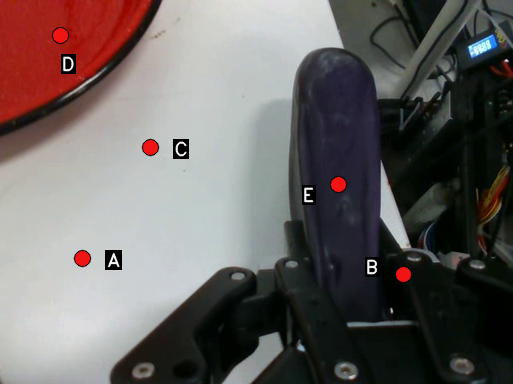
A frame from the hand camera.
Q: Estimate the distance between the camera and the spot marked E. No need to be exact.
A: 169 millimetres
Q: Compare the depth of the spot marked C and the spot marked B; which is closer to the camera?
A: the spot marked B
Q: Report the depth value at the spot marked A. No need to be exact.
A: 213 millimetres
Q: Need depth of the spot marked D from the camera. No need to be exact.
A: 250 millimetres
